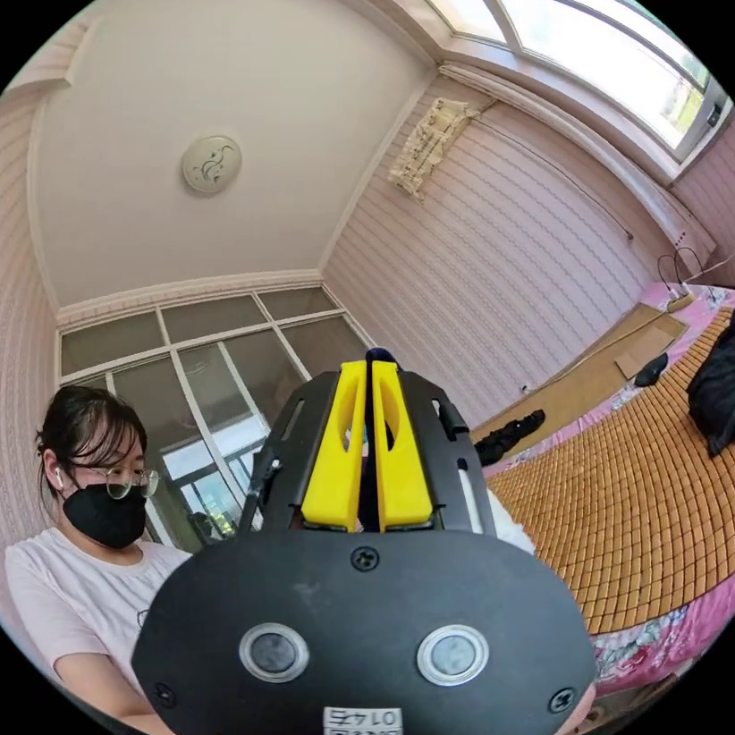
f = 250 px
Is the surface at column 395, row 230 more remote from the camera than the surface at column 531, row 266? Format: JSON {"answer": true}
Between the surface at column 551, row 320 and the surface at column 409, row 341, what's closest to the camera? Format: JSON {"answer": "surface at column 551, row 320"}
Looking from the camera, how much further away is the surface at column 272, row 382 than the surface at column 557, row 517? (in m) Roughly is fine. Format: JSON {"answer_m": 1.5}
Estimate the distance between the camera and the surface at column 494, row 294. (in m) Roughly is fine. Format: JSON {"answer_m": 1.9}
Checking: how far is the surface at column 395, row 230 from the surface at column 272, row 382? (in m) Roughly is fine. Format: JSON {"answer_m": 1.8}
